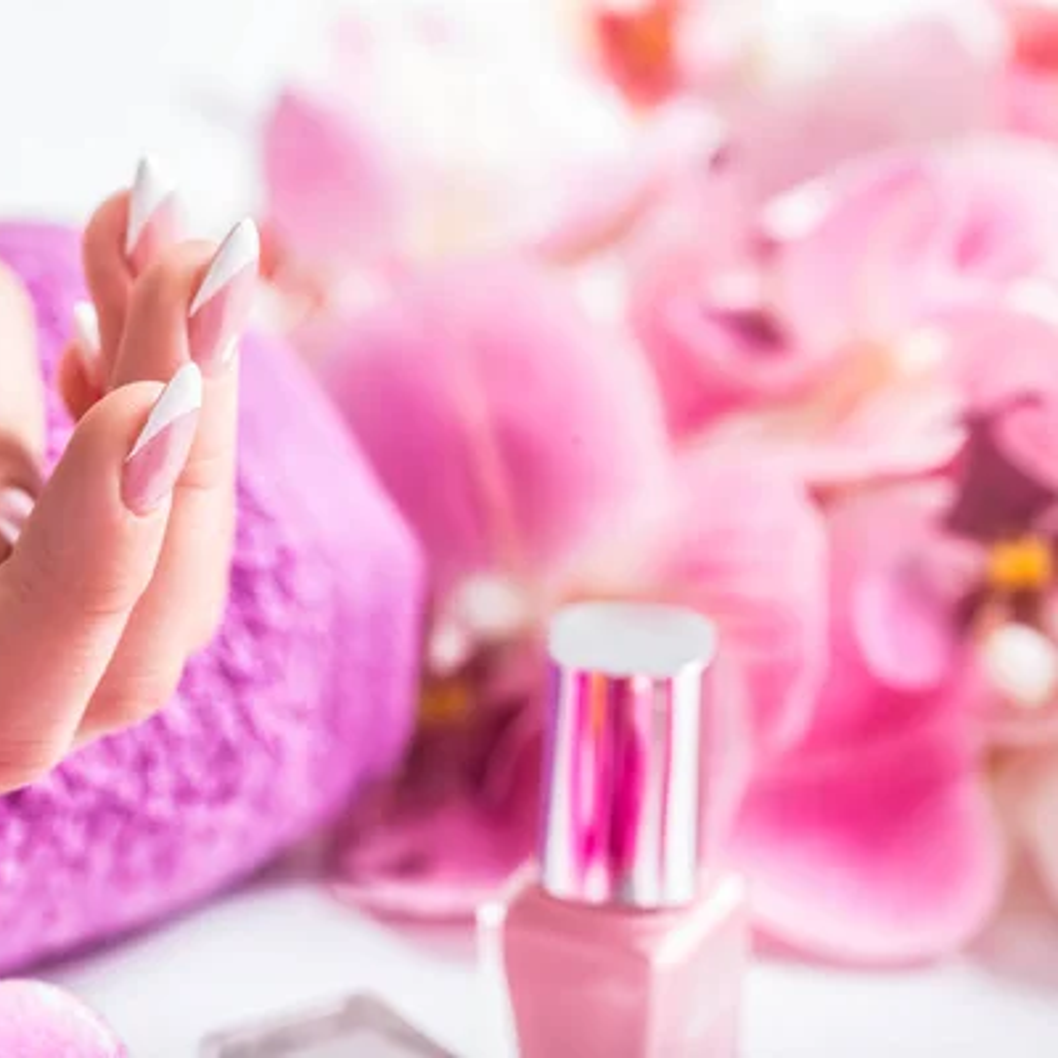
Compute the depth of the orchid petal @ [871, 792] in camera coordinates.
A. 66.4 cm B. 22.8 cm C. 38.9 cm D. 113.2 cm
C
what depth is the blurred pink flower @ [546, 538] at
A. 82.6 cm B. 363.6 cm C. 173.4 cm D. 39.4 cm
D
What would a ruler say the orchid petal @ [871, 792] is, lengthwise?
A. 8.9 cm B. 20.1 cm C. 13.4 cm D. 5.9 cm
D
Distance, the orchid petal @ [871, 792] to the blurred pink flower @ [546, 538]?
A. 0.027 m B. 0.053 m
B
